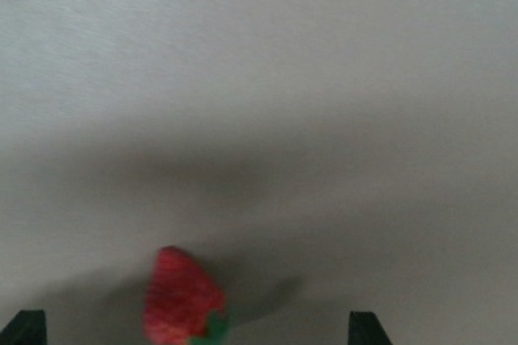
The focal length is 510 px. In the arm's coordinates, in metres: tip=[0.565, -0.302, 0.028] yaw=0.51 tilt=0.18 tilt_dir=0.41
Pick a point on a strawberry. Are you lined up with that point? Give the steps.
Strawberry: pixel (187, 321)
Going straight down, the gripper lands at: (194, 305)
Error right in the picture ≈ -0.003 m
Error up in the picture ≈ -0.005 m
Picture right, in the arm's axes = (cos(yaw), sin(yaw)) = (cos(0.51), sin(0.51)) = (0.873, 0.488)
Picture up, in the arm's axes = (-sin(yaw), cos(yaw)) = (-0.488, 0.873)
Move = error right × picture right + error up × picture up = -0.003 × (0.873, 0.488) + (-0.005) × (-0.488, 0.873) = (0.000, -0.006) m
New position = tip + move = (0.565, -0.302) + (0.000, -0.006) = (0.565, -0.308) m
Distance to move = √(0.000² + (-0.006)²) = 0.006 m
Lined up (within 0.02 m)? 0.006 < 0.02, so yes
